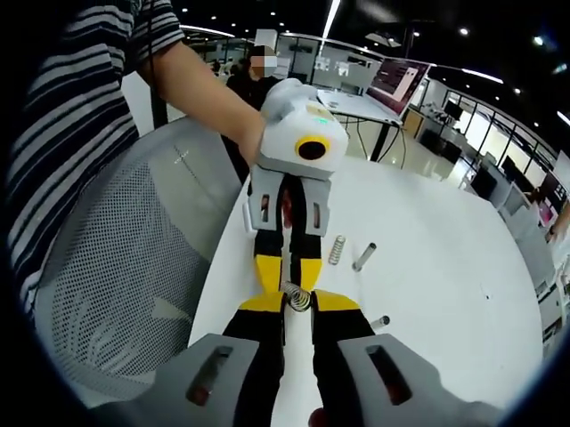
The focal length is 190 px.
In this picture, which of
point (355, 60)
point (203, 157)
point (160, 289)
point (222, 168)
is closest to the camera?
point (160, 289)

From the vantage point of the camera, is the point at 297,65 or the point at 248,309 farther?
the point at 297,65

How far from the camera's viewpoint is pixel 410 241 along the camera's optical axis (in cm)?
32.8

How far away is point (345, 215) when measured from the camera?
1.167 feet

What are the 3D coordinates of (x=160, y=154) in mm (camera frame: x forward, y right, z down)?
(207, -182, -79)

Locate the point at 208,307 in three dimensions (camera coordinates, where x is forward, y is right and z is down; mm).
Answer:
(198, -104, 120)

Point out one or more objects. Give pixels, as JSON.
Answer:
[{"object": "mesh office chair", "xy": [134, 258]}]

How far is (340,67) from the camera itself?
3788mm

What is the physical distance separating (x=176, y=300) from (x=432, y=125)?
5308mm

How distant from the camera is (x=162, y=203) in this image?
0.21 metres

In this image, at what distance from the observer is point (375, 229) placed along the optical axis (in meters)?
0.34

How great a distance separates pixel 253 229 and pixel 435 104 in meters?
5.83

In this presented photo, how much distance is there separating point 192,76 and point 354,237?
14.28 inches

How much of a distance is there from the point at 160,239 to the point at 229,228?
11.6 centimetres

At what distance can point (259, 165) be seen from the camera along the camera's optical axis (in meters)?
0.17

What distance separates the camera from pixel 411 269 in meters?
0.28

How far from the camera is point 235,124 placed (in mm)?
207

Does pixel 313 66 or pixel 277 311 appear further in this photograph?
pixel 313 66
